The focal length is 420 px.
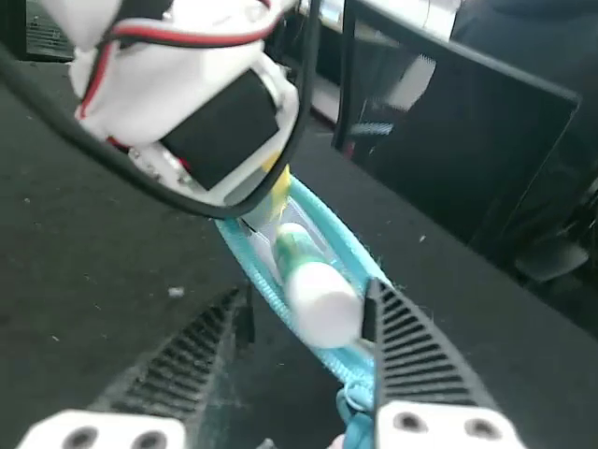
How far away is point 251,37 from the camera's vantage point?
10.4 centimetres

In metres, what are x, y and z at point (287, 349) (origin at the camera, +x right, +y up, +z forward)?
(-0.005, -0.086, 0.283)

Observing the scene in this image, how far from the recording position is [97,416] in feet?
0.24

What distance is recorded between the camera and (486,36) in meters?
0.71

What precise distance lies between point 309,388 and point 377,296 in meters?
0.17

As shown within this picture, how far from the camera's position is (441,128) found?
2.278 feet

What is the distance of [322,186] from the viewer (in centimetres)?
46.7

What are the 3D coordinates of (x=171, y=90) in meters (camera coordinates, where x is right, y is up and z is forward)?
(-0.030, 0.032, 0.104)

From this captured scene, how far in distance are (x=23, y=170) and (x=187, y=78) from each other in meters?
0.30

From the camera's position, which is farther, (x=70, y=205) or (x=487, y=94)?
(x=487, y=94)

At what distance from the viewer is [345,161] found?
21.11 inches

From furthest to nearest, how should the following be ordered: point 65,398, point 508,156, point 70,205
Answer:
point 508,156 → point 70,205 → point 65,398

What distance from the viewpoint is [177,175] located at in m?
0.12

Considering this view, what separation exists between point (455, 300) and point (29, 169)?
1.238 feet

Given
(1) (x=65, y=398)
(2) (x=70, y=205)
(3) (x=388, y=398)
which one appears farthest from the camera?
(2) (x=70, y=205)

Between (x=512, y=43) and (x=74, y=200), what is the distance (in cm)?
68.7

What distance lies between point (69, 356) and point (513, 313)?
1.184 feet

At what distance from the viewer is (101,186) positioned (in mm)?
352

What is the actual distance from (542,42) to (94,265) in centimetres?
70.4

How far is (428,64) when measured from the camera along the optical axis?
2.163ft

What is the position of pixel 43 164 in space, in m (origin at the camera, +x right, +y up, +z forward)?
(-0.208, 0.047, 0.352)

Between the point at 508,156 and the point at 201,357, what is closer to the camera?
the point at 201,357

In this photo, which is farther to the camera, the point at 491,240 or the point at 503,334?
the point at 491,240
